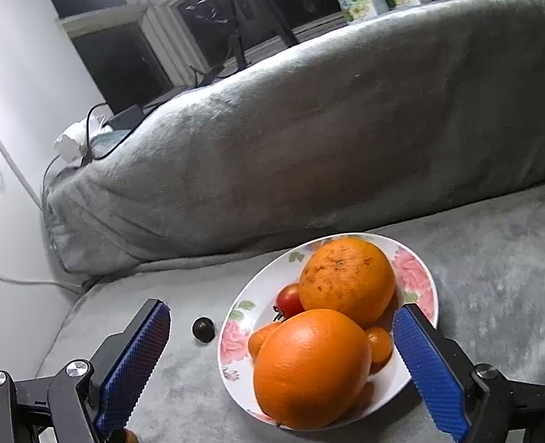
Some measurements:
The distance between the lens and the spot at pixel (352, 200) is 0.306m.
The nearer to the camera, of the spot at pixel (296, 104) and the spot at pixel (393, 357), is the spot at pixel (393, 357).
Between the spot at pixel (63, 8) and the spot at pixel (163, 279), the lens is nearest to the spot at pixel (163, 279).
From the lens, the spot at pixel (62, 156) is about 0.470m away.
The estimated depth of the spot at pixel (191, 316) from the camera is 0.347m.
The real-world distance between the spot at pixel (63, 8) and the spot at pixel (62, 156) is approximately 0.595m.
